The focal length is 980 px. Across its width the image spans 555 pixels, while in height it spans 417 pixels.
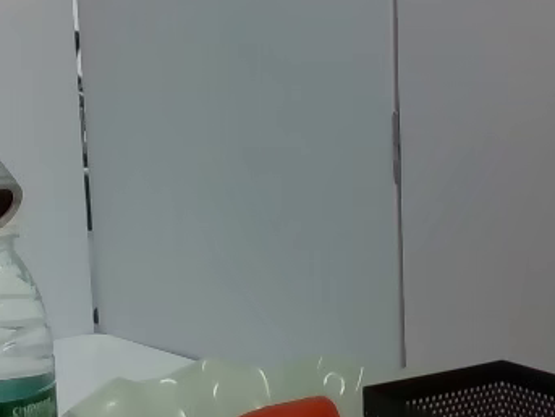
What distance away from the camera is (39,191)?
0.937 meters

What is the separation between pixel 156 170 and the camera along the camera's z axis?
0.875m

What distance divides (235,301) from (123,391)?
242mm

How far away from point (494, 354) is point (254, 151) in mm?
252

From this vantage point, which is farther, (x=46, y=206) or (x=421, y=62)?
(x=46, y=206)

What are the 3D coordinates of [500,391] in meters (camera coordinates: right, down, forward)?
(0.089, 0.074, 0.402)

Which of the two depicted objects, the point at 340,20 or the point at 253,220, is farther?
the point at 253,220

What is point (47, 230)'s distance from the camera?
37.21 inches

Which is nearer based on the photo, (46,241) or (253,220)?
(253,220)

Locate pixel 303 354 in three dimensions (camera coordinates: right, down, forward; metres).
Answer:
(0.020, 0.112, 0.752)

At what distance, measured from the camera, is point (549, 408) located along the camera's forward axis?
389 millimetres

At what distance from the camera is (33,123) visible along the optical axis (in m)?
0.929

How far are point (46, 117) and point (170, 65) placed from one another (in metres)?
0.167

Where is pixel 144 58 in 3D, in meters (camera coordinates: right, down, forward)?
(-0.118, -0.133, 0.869)

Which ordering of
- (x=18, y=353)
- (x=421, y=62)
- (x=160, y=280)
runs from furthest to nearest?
1. (x=160, y=280)
2. (x=421, y=62)
3. (x=18, y=353)

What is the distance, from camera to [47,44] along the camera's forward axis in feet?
3.060

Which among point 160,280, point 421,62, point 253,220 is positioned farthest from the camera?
point 160,280

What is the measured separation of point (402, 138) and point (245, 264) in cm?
19.7

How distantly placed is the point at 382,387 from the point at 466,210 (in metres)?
0.269

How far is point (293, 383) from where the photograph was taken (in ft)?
2.045

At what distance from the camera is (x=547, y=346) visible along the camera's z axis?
1.944 feet

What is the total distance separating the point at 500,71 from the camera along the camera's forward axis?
0.593 m

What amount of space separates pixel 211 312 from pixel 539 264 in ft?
1.082
